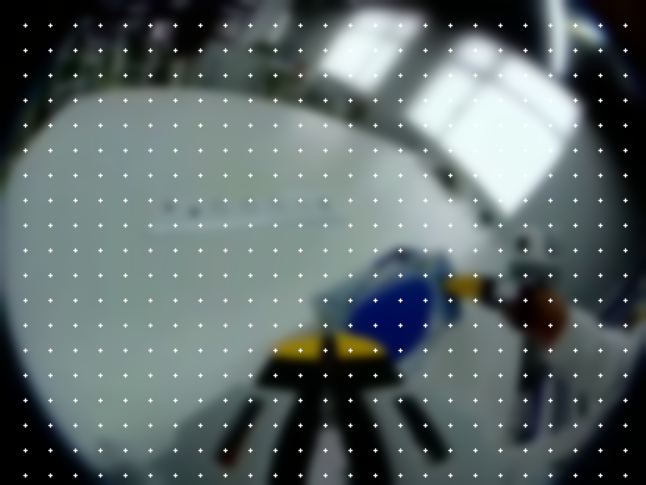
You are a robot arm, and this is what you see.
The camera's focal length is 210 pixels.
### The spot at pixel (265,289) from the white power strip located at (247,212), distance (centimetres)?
roughly 10.4 cm

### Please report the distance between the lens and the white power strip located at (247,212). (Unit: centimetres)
It's about 24.8 cm away.

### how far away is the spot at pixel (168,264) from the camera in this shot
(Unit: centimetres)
15.6 cm.

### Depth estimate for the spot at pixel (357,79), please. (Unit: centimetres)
It's about 268.0 cm away.

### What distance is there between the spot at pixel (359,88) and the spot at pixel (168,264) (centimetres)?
They're about 353.2 cm apart.

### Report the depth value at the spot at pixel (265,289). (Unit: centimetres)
Approximately 19.7 cm.

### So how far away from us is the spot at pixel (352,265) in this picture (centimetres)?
The spot at pixel (352,265) sits about 27.9 cm away.

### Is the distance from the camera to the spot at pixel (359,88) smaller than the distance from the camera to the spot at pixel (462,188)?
no

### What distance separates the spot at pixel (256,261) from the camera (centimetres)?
Around 21.2 cm.

